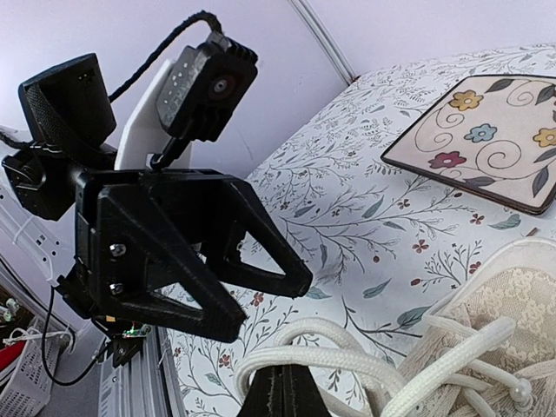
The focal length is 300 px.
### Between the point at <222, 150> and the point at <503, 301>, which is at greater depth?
point at <222, 150>

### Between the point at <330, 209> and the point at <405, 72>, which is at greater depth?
point at <405, 72>

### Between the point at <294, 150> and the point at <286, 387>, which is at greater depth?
point at <294, 150>

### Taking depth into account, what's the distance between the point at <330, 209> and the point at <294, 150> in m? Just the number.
0.262

